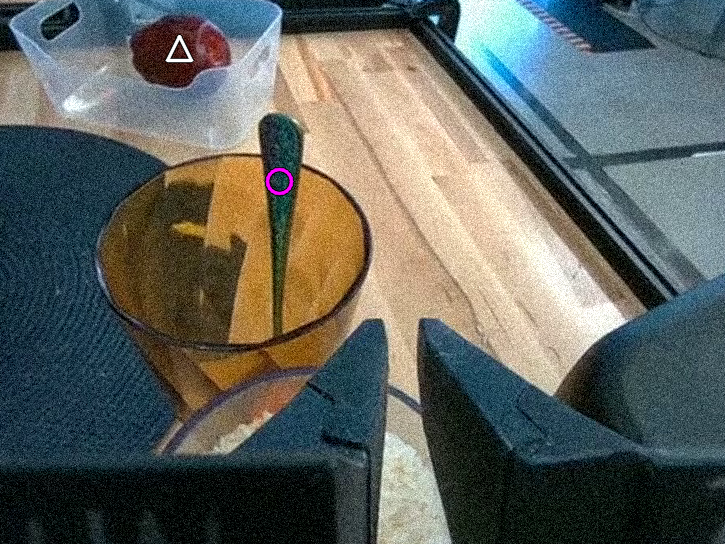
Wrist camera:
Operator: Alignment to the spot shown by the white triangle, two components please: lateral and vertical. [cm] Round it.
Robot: Needs 17 cm left and 7 cm up to point at the spot shown by the white triangle.
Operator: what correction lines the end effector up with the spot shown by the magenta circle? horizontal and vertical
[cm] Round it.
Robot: Jog 4 cm left and 1 cm up.
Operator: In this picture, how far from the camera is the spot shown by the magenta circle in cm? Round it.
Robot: Looks like 20 cm.
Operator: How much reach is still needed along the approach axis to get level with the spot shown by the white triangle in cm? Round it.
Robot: Estimated 39 cm.
